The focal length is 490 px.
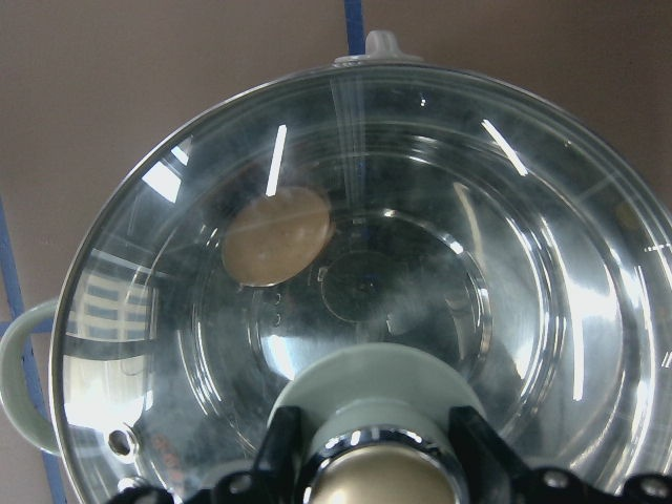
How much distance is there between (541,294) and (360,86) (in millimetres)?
139

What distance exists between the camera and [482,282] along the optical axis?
262 millimetres

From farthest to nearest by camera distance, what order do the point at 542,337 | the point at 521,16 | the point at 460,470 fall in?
the point at 521,16, the point at 542,337, the point at 460,470

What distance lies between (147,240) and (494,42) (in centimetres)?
22.3

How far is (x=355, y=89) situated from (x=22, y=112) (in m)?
0.237

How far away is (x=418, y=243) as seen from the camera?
265 millimetres

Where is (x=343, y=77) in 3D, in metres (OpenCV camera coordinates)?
(0.001, -0.061, 0.172)

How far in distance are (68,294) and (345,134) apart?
12.2cm

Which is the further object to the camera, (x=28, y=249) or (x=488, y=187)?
(x=28, y=249)

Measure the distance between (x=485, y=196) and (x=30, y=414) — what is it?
223 mm

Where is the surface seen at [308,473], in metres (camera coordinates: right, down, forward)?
(-0.009, 0.058, 0.125)

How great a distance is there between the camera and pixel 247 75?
11.43 inches

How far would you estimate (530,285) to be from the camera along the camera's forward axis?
0.797 ft

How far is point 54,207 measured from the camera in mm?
307

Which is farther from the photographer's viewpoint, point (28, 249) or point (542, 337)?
point (28, 249)

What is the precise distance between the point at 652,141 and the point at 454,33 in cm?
13.5

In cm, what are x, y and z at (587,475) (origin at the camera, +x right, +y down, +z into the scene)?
(10.4, 9.6, 20.4)

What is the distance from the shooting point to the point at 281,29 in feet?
0.938

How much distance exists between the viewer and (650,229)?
0.557ft

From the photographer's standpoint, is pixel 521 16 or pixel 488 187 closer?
pixel 488 187

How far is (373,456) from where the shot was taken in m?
0.122

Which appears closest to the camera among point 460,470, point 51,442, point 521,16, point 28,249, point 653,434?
point 460,470

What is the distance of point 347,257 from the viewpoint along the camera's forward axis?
26.8 cm
